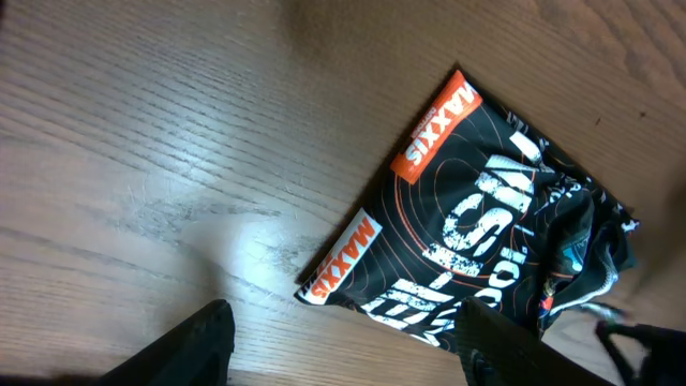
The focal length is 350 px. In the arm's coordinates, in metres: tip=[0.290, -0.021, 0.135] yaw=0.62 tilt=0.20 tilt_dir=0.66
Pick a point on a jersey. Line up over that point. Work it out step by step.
Jersey: at (483, 224)
Spot straight below the gripper: (298, 147)
Gap right in the image ≈ 0.114 m
Gap up in the image ≈ -0.043 m
Image right, in the arm's axes = (cos(yaw), sin(yaw)) = (cos(0.62), sin(0.62)) = (0.814, 0.581)
Image up, in the arm's axes = (-sin(yaw), cos(yaw)) = (-0.581, 0.814)
Move = gap right × image right + gap up × image up = 0.114 × (0.814, 0.581) + (-0.043) × (-0.581, 0.814) = (0.118, 0.031) m
Goal = tip + move = (0.290, -0.021) + (0.118, 0.031) = (0.408, 0.010) m
Distance to move = √(0.118² + 0.031²) = 0.122 m
Lined up already (within 0.02 m)? 0.122 ≥ 0.02, so no
